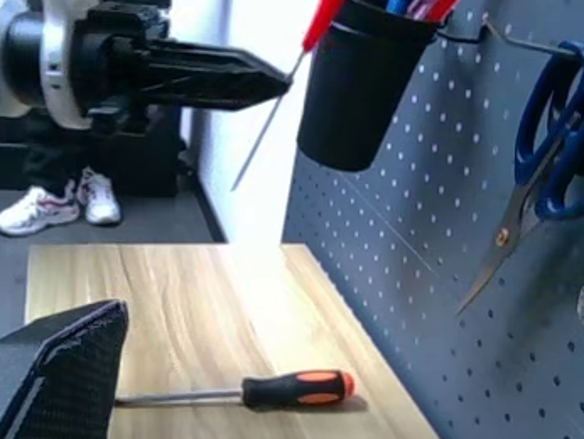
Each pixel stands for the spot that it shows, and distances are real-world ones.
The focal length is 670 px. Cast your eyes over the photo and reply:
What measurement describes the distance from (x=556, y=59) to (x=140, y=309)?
40.4 centimetres

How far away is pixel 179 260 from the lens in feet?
2.232

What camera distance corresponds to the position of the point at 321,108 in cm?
46.0

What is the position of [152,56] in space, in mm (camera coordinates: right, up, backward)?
(-71, 83, -348)

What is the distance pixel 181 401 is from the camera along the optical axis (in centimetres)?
49.0

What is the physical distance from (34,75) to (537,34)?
0.280 meters

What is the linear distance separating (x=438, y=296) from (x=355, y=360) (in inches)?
3.88

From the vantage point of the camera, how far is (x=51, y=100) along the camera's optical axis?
0.340m

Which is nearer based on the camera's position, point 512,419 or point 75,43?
point 75,43

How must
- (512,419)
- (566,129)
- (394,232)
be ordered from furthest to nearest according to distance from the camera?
(394,232), (512,419), (566,129)

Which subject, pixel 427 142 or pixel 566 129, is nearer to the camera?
pixel 566 129

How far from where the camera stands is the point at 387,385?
0.538 m

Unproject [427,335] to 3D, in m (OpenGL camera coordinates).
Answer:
(0.109, -0.093, -0.530)

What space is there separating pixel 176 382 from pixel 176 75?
258 mm

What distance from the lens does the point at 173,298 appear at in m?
0.617

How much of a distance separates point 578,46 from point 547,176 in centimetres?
6.2

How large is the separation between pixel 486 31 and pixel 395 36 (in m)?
0.071

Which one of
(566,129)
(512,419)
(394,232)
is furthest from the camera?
(394,232)

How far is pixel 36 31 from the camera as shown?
343 mm

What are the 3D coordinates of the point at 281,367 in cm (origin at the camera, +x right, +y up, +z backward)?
(-0.9, -12.2, -54.3)

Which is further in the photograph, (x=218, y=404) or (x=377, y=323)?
(x=377, y=323)

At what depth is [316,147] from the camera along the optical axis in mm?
478

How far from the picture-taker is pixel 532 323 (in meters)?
0.404
